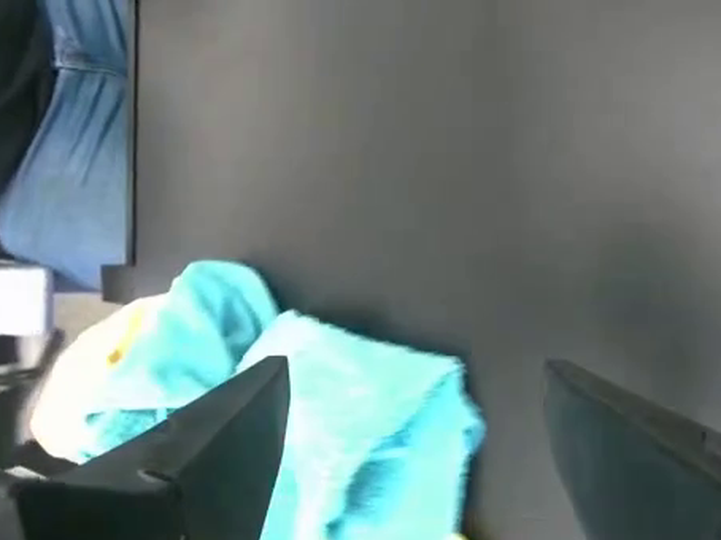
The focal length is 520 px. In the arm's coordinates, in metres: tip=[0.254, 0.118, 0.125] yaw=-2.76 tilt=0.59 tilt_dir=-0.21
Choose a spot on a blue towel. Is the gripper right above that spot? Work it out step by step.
Blue towel: at (386, 423)
Spot straight below the gripper: (540, 323)
Offset right in the picture ~ -0.051 m
Offset up in the picture ~ -0.040 m
Picture right, in the arm's axes = (cos(yaw), sin(yaw)) = (cos(-2.76), sin(-2.76)) = (-0.928, -0.372)
Picture up, in the arm's axes = (-sin(yaw), cos(yaw)) = (0.372, -0.928)
Move = offset right * picture right + offset up * picture up = -0.051 * (-0.928, -0.372) + (-0.040) * (0.372, -0.928) = (0.032, 0.056) m
Target = tip + move = (0.254, 0.118) + (0.032, 0.056) = (0.286, 0.174) m
Distance to move = sqrt(0.032**2 + 0.056**2) = 0.064 m
Lined up (within 0.02 m)? 0.064 >= 0.02, so no
